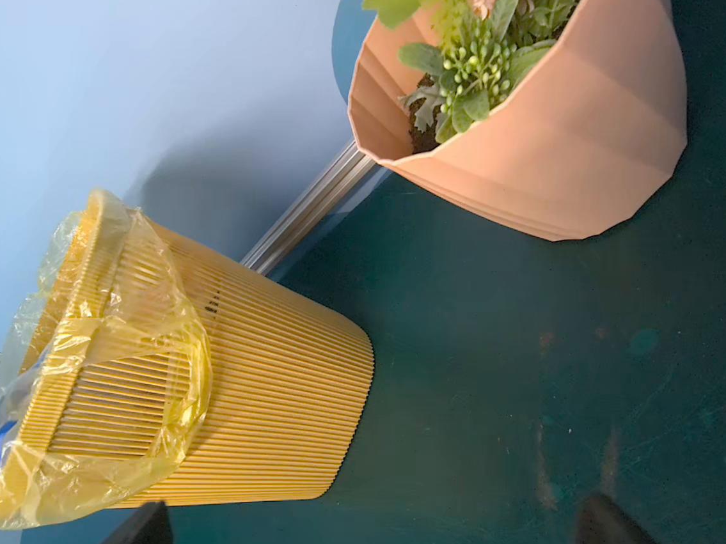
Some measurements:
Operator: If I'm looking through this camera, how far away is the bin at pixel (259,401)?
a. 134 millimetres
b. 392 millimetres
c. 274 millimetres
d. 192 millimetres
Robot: b.
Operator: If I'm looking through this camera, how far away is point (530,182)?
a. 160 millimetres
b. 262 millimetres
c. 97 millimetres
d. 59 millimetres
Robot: b.
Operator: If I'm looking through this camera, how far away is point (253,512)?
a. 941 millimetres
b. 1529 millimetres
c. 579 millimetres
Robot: c.
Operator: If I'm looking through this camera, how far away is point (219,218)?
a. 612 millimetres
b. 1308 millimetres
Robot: a.
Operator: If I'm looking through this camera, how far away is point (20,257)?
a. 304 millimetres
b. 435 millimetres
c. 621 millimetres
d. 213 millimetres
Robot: c.
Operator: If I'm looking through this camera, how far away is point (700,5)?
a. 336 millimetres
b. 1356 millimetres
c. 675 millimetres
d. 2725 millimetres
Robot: a.
